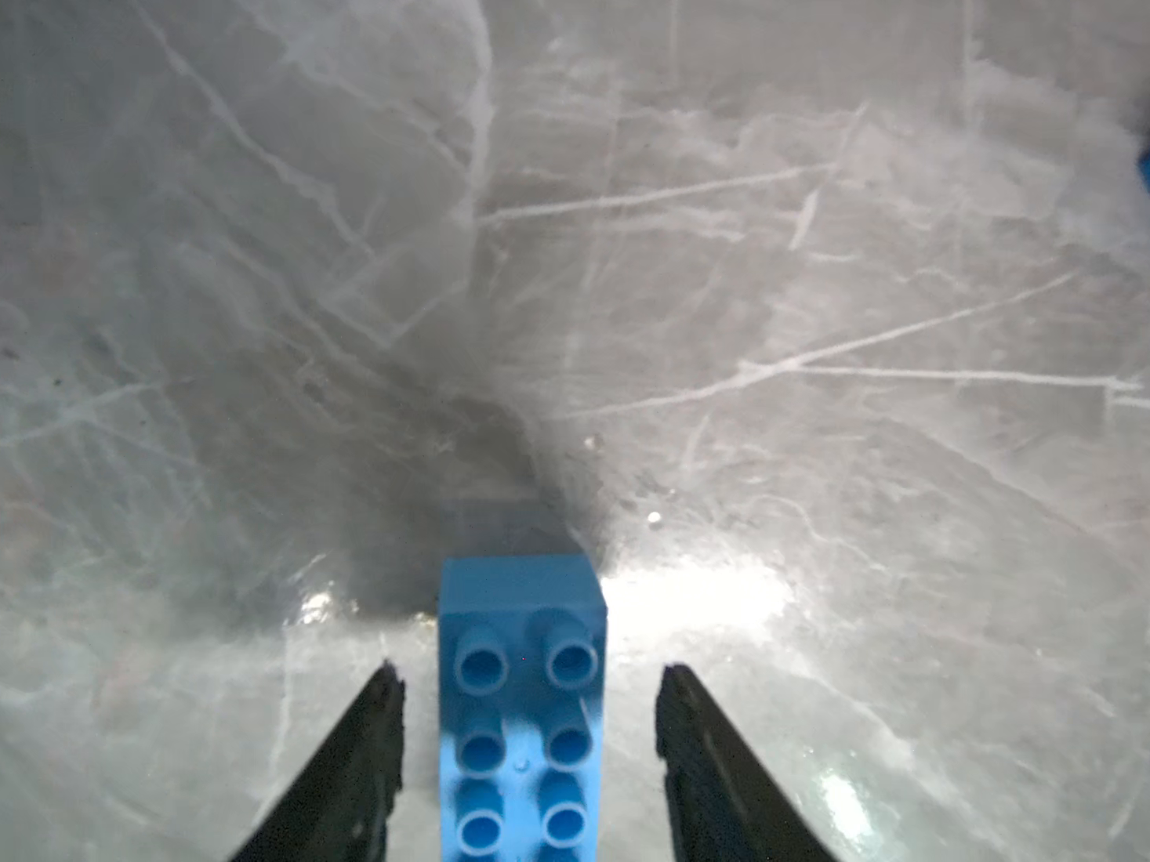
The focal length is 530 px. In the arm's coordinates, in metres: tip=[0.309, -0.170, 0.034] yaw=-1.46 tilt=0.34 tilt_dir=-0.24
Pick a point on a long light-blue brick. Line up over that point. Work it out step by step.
Long light-blue brick: at (520, 703)
Where the gripper would land: (540, 692)
Error right in the image ~ -0.003 m
Error up in the image ~ -0.002 m
Image right, in the arm's axes = (cos(yaw), sin(yaw)) = (cos(-1.46), sin(-1.46)) = (0.111, -0.994)
Image up, in the arm's axes = (-sin(yaw), cos(yaw)) = (0.994, 0.111)
Move = error right * image right + error up * image up = -0.003 * (0.111, -0.994) + (-0.002) * (0.994, 0.111) = (-0.002, 0.003) m
Goal = tip + move = (0.309, -0.170) + (-0.002, 0.003) = (0.307, -0.167) m
Length of the move = sqrt((-0.002)**2 + 0.003**2) = 0.004 m
Already lined up (within 0.02 m)? 0.004 < 0.02, so yes
